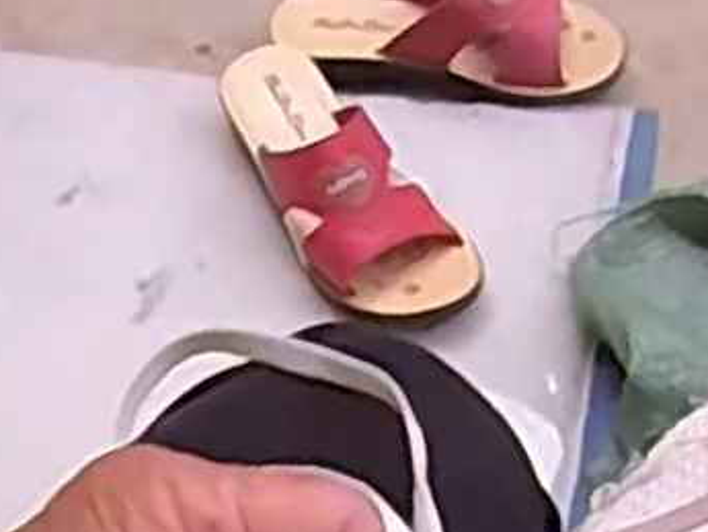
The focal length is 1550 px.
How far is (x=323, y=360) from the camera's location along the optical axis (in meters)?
0.38

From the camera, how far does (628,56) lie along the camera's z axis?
1.01 meters

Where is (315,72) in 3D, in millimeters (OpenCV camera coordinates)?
(-25, -126, 1002)

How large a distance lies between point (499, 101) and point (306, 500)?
0.72 metres

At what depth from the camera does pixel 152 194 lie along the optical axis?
3.212 ft

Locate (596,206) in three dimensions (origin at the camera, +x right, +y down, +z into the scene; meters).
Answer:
(0.148, -0.036, 0.940)

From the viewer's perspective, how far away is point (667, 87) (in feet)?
3.32

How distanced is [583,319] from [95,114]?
35.6 cm

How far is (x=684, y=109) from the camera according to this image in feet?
3.29

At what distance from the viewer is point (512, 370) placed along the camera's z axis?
0.87 m

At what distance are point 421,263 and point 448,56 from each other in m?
0.17

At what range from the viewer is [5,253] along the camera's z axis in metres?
0.98

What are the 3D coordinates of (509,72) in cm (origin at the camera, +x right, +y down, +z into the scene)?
(10.0, -12.4, 98.7)

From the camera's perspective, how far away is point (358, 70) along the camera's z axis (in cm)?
100.9

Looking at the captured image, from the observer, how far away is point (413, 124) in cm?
99.7
